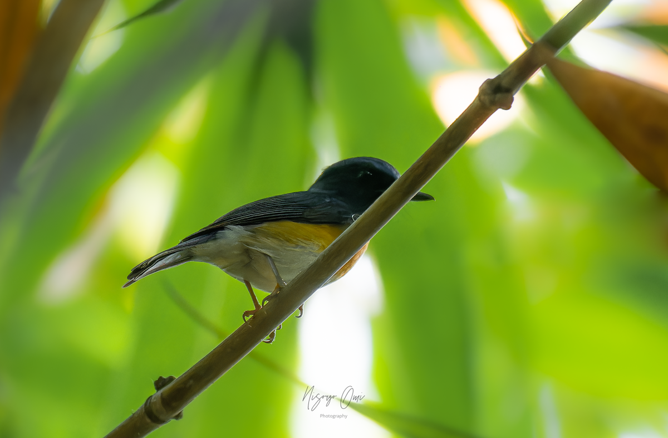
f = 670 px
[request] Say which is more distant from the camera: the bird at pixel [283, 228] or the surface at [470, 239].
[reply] The surface at [470, 239].
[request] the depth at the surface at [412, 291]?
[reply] About 32.0 cm.
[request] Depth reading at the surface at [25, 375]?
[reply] About 29.4 cm.
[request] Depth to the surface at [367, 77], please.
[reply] About 32.9 cm.
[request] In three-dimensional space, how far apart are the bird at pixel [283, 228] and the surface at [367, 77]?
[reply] About 10.3 cm.
